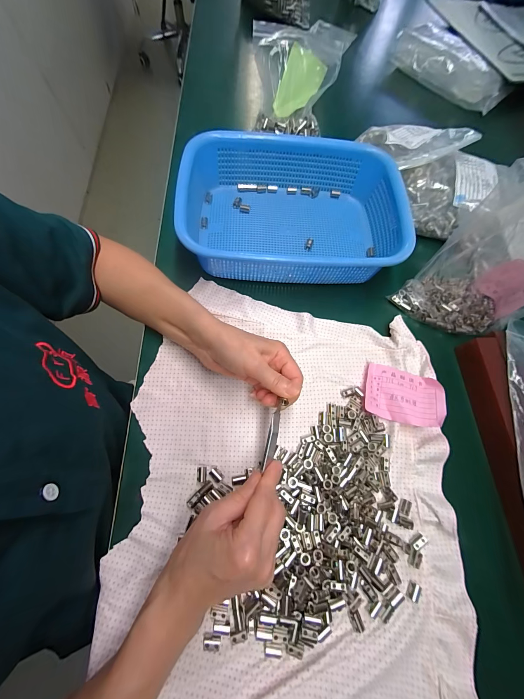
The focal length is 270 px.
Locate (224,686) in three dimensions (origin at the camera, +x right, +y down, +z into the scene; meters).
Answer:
(-0.031, 0.284, 0.228)

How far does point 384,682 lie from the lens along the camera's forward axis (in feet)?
0.780

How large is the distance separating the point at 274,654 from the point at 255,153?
565mm

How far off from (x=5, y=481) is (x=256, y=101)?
0.672 metres

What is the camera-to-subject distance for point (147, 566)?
0.250m

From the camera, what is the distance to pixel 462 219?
0.395m

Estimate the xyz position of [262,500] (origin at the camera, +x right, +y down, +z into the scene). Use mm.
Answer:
(0, 119, 214)

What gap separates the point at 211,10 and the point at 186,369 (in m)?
0.938

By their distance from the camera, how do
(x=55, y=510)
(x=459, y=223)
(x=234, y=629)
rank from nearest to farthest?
(x=55, y=510)
(x=234, y=629)
(x=459, y=223)

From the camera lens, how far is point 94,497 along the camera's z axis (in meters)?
0.209

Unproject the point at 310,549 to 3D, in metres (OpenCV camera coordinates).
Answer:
(0.045, 0.186, 0.253)

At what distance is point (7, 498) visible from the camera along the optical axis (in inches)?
5.83

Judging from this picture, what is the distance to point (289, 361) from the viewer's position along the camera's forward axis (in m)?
0.275

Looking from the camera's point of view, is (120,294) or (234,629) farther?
(120,294)

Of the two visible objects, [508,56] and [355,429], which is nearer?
[355,429]

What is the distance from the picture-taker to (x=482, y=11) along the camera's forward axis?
2.161 ft

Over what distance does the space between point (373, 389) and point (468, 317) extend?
0.574ft

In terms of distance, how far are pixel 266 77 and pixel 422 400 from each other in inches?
21.48

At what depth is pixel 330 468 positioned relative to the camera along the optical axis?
0.944 ft

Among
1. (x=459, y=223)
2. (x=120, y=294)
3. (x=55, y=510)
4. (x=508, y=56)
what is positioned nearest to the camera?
(x=55, y=510)

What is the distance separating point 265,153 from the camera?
388 millimetres

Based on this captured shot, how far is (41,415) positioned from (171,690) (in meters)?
0.254

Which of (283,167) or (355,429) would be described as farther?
(283,167)
